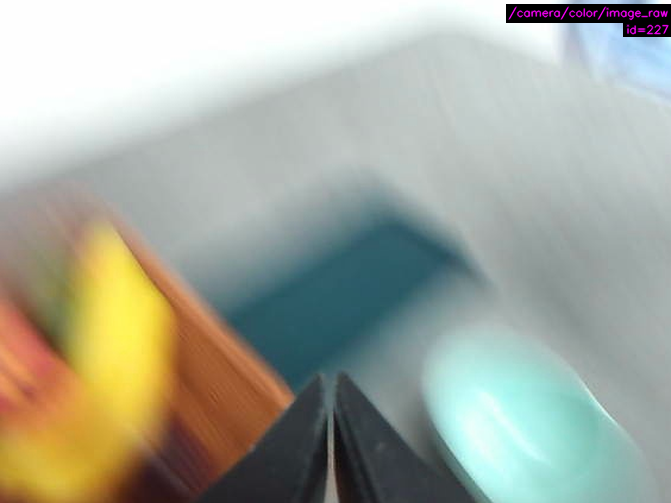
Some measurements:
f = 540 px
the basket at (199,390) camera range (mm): 426
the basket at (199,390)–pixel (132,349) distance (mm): 62
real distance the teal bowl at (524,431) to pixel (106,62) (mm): 667
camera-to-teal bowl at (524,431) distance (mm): 427
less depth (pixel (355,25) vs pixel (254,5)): pixel (254,5)
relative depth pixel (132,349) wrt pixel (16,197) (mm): -198
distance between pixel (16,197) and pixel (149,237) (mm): 166
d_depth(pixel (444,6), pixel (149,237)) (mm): 510
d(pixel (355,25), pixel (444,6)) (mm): 220
